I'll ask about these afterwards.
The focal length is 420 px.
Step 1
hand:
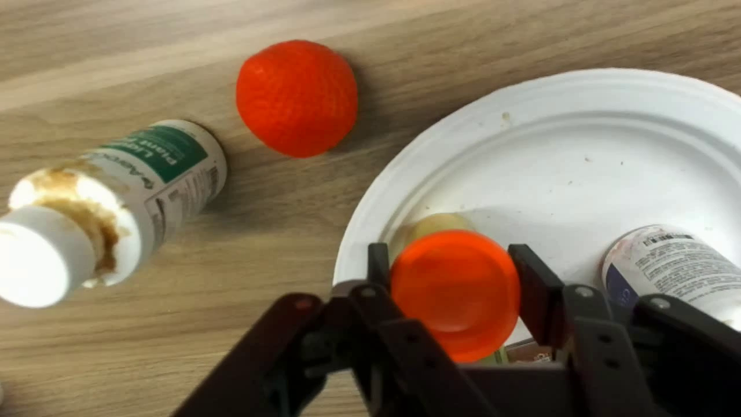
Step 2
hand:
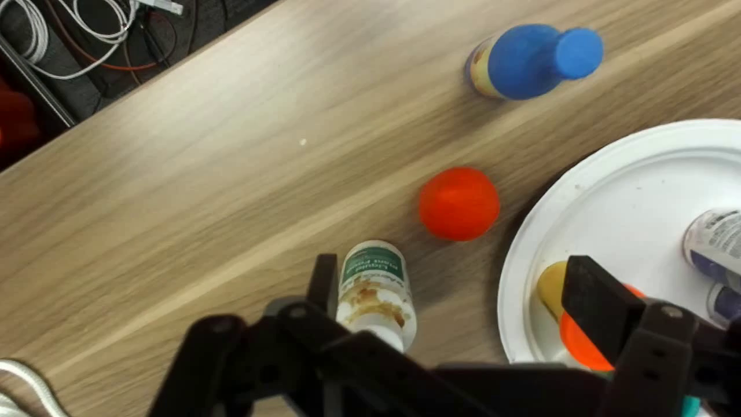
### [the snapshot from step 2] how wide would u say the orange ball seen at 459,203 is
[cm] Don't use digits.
Four centimetres.

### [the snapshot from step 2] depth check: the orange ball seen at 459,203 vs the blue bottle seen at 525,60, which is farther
The orange ball.

